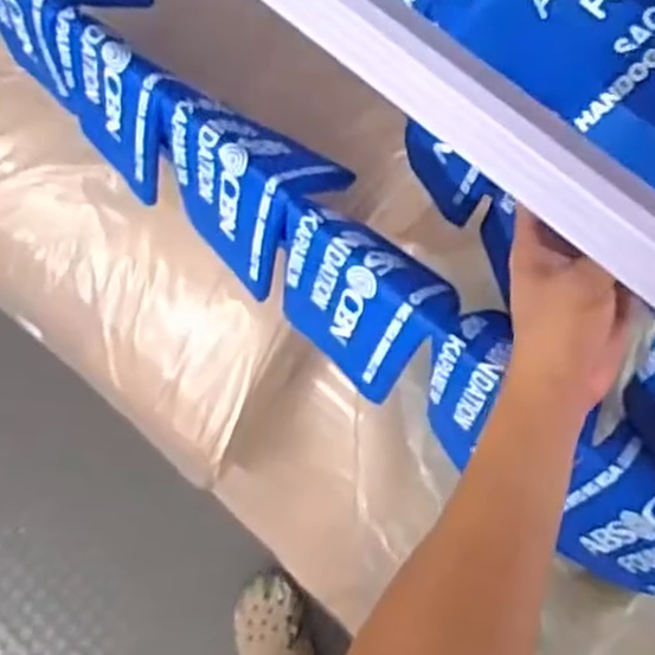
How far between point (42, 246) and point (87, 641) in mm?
679

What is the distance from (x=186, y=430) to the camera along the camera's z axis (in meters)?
1.033

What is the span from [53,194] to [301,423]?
0.442 meters

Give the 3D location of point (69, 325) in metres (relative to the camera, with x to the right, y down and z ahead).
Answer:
(-0.344, -0.004, 1.109)

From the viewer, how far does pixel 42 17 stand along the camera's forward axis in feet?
2.566

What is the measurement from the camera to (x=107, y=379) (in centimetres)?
109.5

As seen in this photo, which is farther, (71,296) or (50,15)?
(71,296)

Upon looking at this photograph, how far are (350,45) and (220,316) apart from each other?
0.632 m

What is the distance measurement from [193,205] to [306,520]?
552mm

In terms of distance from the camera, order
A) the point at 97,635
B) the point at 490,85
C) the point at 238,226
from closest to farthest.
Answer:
the point at 490,85
the point at 238,226
the point at 97,635

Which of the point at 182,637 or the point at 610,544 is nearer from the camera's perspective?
the point at 610,544

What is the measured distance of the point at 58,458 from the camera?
55.53 inches

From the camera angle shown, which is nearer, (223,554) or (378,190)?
(378,190)

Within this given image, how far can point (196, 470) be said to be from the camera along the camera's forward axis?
108.3cm

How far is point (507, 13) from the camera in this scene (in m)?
0.558

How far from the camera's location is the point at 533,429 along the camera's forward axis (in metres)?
0.445

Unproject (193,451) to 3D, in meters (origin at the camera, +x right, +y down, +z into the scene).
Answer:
(-0.167, 0.155, 1.040)

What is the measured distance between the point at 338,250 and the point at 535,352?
0.273 m

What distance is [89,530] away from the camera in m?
1.390

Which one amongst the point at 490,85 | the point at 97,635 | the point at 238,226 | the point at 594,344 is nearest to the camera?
the point at 490,85

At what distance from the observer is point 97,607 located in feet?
4.502

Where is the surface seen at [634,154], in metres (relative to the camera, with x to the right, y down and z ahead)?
(0.167, -0.094, 0.436)

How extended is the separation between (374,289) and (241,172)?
0.533ft
